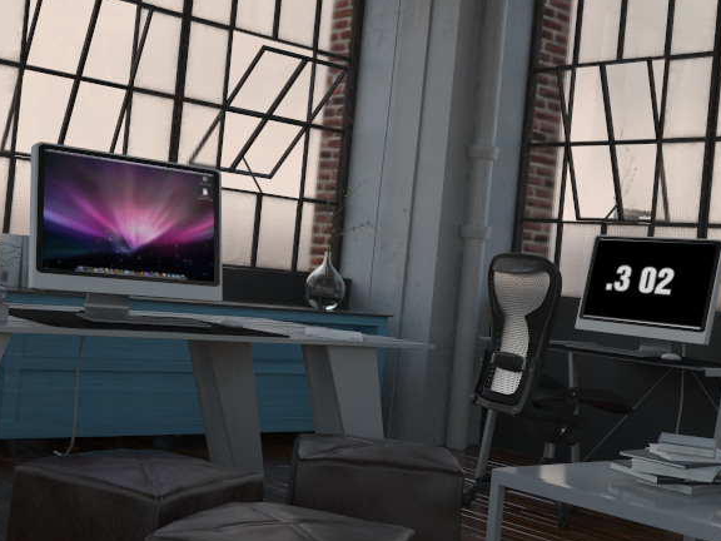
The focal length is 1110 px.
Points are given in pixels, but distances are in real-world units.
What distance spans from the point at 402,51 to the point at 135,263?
10.9ft

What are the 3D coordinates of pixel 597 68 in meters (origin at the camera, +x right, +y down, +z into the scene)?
(1.32, -1.12, 6.18)

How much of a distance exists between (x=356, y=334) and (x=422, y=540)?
113cm

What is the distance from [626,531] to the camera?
4511 mm

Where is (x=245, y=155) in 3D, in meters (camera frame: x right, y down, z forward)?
(-0.69, -0.69, 6.67)

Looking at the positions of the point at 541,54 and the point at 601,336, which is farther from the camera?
the point at 541,54

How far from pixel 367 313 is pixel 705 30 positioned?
2.33 m

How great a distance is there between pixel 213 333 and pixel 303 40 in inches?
138

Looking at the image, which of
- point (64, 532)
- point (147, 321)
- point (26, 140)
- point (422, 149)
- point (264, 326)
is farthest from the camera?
point (422, 149)

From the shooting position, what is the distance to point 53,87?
221 inches

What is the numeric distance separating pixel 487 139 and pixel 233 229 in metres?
1.54

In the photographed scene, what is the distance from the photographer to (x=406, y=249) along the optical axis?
253 inches

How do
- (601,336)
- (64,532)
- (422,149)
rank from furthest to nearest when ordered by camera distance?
(422,149), (601,336), (64,532)

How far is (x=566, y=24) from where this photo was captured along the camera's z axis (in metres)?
6.55

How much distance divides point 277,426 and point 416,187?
165 centimetres

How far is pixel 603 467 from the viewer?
10.4ft

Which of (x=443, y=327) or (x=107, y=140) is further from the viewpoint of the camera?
(x=443, y=327)

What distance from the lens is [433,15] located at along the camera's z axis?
6432mm

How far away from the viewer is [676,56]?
5970mm

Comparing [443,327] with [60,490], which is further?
[443,327]

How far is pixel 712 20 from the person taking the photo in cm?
584

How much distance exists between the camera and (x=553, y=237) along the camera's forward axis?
21.4 feet

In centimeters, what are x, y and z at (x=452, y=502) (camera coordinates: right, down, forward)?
(25, 63, 304)
